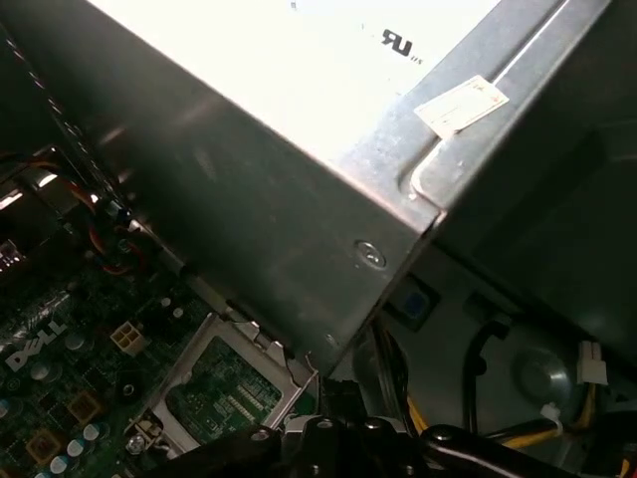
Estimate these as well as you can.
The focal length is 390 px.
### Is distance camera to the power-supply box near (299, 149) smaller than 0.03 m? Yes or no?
No

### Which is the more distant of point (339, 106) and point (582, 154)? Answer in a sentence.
Point (582, 154) is further.

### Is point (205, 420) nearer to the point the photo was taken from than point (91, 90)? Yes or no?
No

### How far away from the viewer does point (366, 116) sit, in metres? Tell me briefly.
Around 0.060 m.

